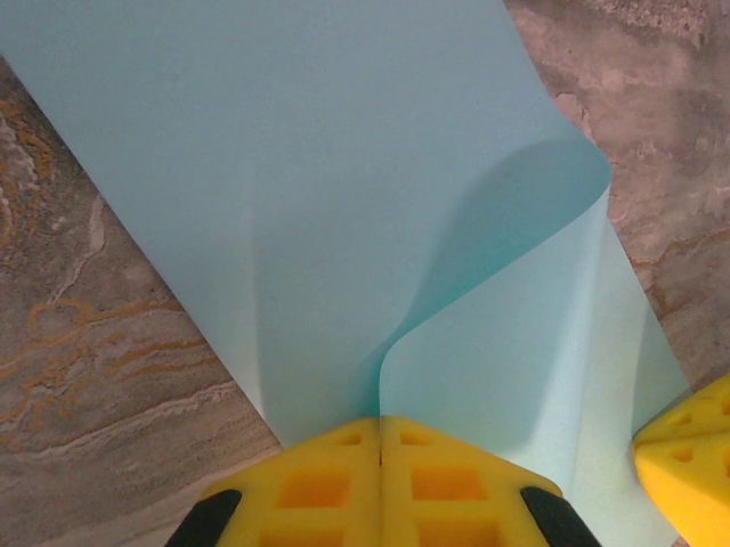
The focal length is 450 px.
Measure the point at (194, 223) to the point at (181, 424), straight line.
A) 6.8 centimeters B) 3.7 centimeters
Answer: B
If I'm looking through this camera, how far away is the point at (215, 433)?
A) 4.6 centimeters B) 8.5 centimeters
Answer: B
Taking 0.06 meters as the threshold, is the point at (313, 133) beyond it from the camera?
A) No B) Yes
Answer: B
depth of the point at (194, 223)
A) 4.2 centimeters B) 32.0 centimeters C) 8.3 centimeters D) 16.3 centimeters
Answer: C
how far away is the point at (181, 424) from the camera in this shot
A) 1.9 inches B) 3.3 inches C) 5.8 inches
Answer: B
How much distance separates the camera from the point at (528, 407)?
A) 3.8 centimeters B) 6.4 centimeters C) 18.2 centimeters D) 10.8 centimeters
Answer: D
